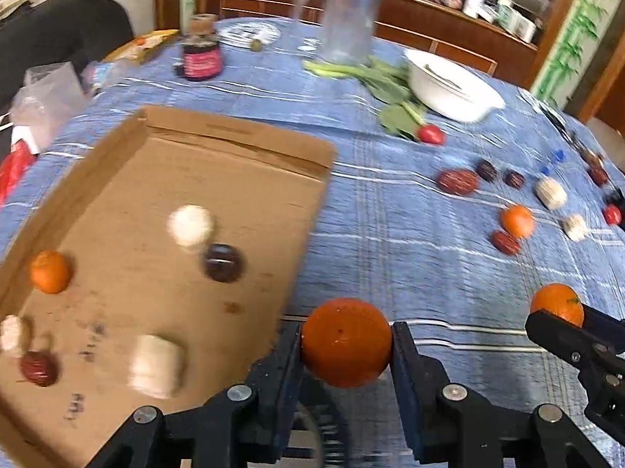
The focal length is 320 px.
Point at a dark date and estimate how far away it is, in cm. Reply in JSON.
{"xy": [222, 262], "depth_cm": 19.0}
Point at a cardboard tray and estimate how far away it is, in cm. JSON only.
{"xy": [149, 188], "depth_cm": 23.4}
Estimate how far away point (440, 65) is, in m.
0.422
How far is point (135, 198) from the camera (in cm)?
22.4
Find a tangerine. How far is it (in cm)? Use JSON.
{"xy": [346, 345], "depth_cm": 10.3}
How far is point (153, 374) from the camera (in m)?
0.135
